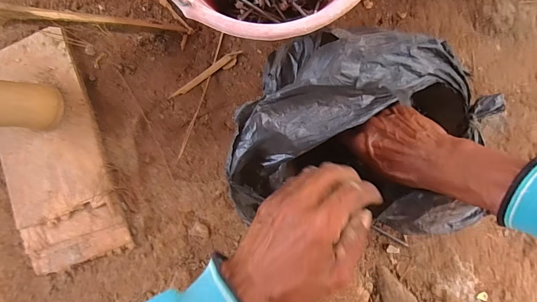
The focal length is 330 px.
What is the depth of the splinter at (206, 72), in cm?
47.7
